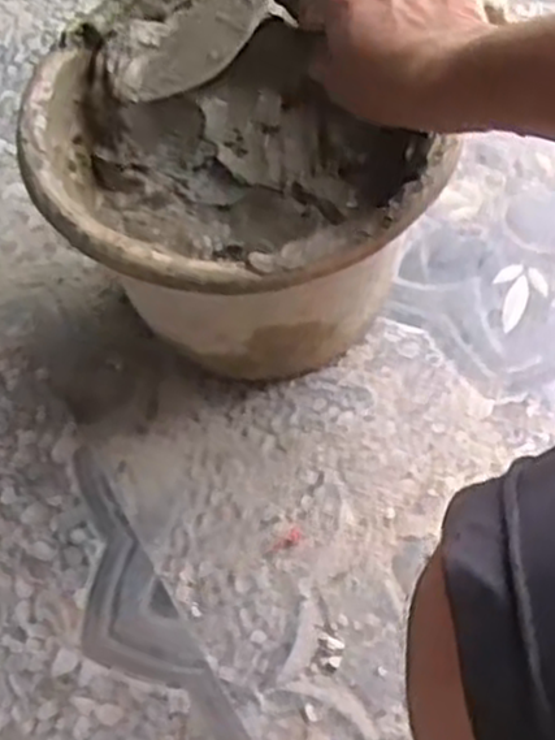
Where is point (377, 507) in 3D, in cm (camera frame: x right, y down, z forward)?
(6.9, 9.4, 69.5)

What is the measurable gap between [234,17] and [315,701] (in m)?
0.43

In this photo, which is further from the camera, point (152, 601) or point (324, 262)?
point (152, 601)

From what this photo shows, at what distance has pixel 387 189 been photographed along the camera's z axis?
70.9 centimetres

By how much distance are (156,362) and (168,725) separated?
0.26 m

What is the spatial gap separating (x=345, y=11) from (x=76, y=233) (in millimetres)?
198

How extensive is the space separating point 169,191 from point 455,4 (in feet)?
0.87

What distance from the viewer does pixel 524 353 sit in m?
0.75

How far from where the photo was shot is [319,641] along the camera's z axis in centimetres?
64.9

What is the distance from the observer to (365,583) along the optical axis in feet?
2.19

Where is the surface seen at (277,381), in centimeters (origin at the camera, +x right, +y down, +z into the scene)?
(0.0, 0.8, 75.0)

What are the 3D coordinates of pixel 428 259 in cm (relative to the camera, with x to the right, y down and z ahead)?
(12.0, -8.8, 80.2)

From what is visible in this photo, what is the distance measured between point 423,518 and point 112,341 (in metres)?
0.27

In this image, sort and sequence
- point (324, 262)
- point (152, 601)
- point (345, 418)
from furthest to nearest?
1. point (345, 418)
2. point (152, 601)
3. point (324, 262)

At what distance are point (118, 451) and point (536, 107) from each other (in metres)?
0.39

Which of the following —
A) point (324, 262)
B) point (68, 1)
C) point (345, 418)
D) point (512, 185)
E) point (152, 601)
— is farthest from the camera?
point (68, 1)

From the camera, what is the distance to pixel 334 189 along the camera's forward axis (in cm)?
73.2

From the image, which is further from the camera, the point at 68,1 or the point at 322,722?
the point at 68,1

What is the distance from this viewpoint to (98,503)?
69.7cm

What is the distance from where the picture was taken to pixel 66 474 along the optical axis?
2.326 feet

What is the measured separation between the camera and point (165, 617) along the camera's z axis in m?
0.65

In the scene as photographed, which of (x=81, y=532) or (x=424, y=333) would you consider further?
(x=424, y=333)

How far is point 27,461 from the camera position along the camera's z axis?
0.72 meters
